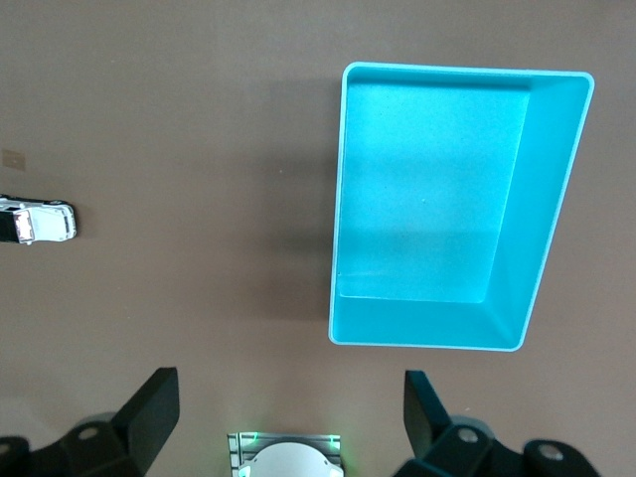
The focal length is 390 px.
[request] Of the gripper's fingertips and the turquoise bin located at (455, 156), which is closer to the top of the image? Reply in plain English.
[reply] The turquoise bin located at (455, 156) is closer to the top edge than the gripper's fingertips.
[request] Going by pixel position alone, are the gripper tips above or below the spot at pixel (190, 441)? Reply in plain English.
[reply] The gripper tips appear above the spot at pixel (190, 441) in the image.
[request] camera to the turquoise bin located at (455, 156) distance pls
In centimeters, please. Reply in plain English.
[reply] The turquoise bin located at (455, 156) sits 48.8 centimetres from the camera.
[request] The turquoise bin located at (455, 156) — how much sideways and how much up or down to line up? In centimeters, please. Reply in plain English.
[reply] In the wrist camera view, aligning the jaws with the turquoise bin located at (455, 156) takes a move of 18.6 centimetres to the right and 12.8 centimetres up.
